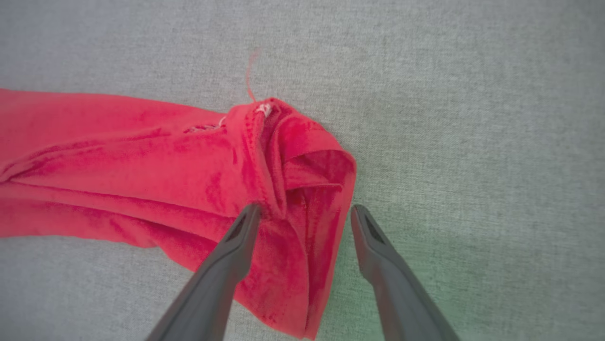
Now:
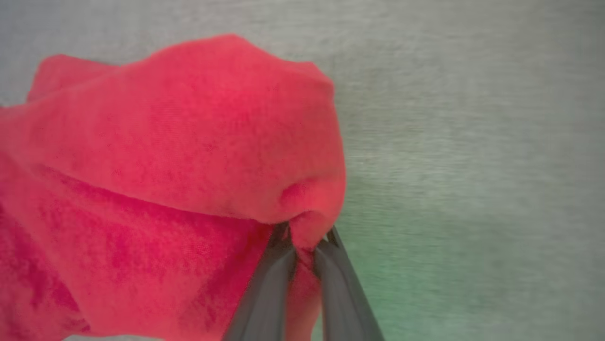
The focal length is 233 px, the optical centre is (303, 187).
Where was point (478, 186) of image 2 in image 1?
[520, 150]
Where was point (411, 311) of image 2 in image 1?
[449, 264]
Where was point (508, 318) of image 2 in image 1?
[548, 281]
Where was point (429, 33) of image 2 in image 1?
[476, 16]
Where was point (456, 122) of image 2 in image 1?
[500, 91]
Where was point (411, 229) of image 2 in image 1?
[453, 184]
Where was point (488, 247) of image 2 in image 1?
[529, 208]
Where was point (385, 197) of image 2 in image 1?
[429, 152]
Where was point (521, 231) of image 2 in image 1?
[561, 195]
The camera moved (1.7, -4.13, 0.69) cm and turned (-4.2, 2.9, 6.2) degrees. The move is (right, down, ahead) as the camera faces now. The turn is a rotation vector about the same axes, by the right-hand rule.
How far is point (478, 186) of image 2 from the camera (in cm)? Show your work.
Match in image 1: (520, 150)
Lens distortion: too large to triangulate
Estimated depth ≈ 12.1 cm
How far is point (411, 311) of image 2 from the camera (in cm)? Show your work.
Match in image 1: (449, 264)
Lens distortion: small
With the camera's turn undone = (449, 264) rotated by (4.2, -2.9, -6.2) degrees = (437, 229)
Shift in y = 229 − 311 = -82 px
Pixels from centre = 229 − 187 = 42 px
Depth = (focal length × move down − pixels from centre × move ahead) ÷ shift = (233 × (-4.13) − 42 × 0.69) ÷ (-82) = (-962.29 − 28.98) ÷ (-82) = -991.27 ÷ (-82) = 12.1 cm
